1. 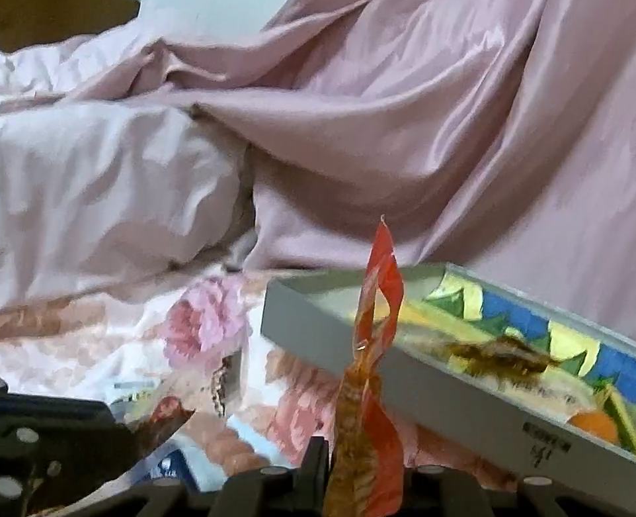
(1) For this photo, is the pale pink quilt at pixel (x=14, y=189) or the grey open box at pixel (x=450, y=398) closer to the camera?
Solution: The grey open box is nearer the lens.
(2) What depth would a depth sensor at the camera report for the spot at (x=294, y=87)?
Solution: Estimated at 61.4 centimeters.
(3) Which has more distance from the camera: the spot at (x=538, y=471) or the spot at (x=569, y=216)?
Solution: the spot at (x=569, y=216)
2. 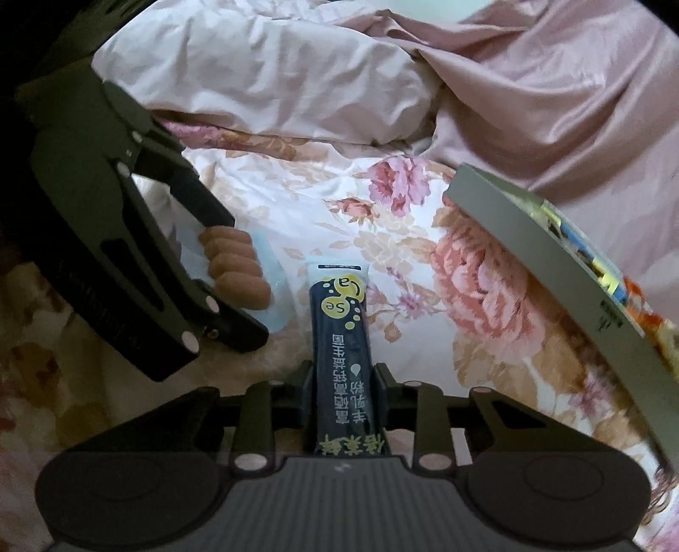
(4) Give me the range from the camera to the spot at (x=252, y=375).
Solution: Roughly 14.2 centimeters from the viewpoint.
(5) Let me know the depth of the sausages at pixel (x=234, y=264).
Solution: It's roughly 15.5 centimeters from the lens.
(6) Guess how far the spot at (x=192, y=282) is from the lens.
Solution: Roughly 9.9 centimeters from the viewpoint.
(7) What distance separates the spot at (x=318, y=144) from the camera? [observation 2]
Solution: The spot at (x=318, y=144) sits about 36.7 centimeters away.
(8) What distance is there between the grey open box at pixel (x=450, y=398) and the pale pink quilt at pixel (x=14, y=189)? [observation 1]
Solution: It comes to 34.5 centimeters.
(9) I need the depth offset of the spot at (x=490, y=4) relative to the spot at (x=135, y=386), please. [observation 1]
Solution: 20.9 centimeters, approximately.
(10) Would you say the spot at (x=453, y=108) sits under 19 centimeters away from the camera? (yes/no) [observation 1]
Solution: no
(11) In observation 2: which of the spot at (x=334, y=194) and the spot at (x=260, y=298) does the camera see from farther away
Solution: the spot at (x=334, y=194)
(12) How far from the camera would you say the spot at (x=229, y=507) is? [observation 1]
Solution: Roughly 7.4 centimeters.
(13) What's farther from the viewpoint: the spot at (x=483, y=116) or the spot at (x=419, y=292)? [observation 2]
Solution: I'd go with the spot at (x=483, y=116).
